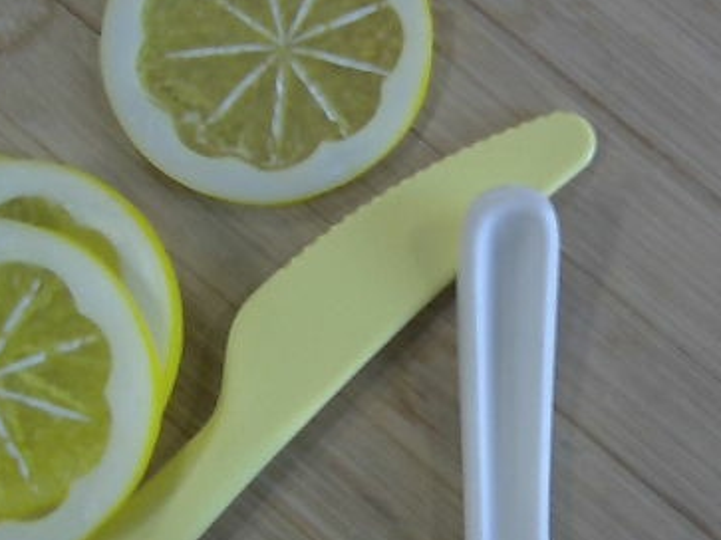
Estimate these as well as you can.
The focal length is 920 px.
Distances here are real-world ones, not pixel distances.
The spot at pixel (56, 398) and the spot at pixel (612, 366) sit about 9.3cm from each other.
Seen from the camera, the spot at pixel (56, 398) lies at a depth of 15.3cm.
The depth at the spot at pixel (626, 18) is 16.4cm.
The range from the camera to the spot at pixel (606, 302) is 16.1cm.
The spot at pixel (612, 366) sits 16.0cm from the camera.
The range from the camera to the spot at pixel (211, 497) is 15.8cm.
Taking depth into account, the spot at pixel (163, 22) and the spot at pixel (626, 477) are 11.5cm apart.
